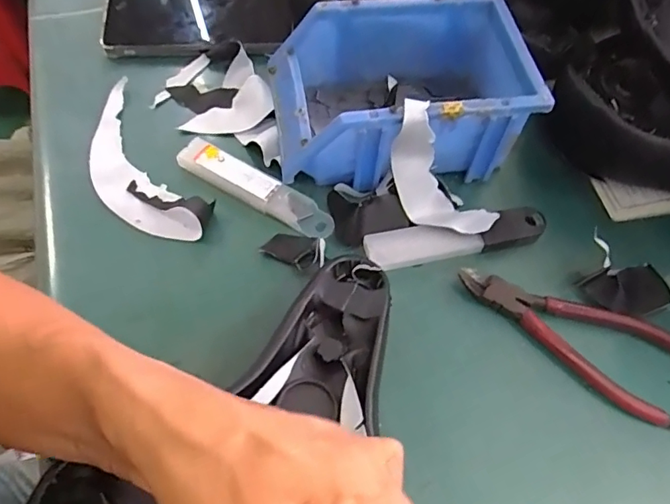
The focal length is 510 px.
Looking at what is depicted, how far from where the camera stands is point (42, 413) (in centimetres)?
19.6

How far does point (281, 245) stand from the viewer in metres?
0.355

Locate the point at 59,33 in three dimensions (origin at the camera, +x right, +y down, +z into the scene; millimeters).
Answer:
(-250, -198, 465)

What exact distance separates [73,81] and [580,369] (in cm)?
44.8

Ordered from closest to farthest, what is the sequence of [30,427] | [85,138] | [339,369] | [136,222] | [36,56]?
[30,427] → [339,369] → [136,222] → [85,138] → [36,56]

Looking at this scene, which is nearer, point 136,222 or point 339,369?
point 339,369

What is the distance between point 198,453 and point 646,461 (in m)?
0.270

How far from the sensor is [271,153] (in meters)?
0.384

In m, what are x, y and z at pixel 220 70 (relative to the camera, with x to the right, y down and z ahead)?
(-0.099, -0.156, 0.441)

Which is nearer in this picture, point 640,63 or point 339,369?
point 339,369

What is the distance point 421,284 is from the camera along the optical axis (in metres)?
0.344

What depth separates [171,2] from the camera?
465mm

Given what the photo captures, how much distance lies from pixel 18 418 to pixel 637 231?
15.86 inches

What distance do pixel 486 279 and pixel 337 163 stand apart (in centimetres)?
12.9

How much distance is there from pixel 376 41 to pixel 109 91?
221 millimetres

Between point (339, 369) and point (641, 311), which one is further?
point (641, 311)

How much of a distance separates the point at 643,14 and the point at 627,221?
14.8cm

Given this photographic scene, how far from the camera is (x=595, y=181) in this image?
39.4 centimetres

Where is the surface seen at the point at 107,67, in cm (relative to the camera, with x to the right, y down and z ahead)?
(-19.5, -15.8, 43.9)

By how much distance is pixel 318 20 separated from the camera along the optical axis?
38.1 centimetres

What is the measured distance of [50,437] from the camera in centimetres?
19.8

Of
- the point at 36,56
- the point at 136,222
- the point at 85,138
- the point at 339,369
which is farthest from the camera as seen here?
the point at 36,56

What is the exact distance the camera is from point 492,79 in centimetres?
43.6
